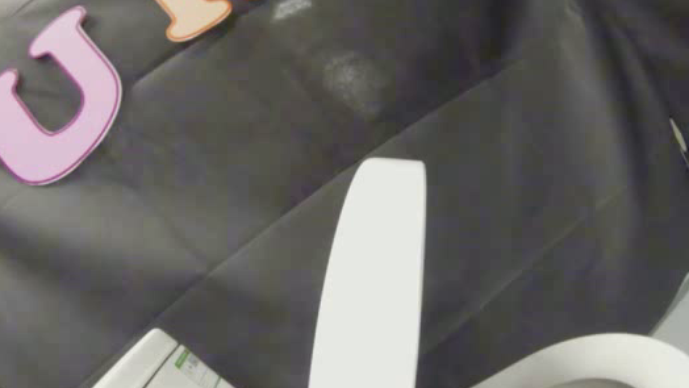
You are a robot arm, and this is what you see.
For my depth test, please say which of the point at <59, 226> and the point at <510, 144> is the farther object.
point at <510, 144>
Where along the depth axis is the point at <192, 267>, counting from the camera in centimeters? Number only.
65.3
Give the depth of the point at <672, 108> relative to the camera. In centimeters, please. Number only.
84.6
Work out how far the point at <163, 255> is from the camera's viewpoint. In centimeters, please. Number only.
64.8
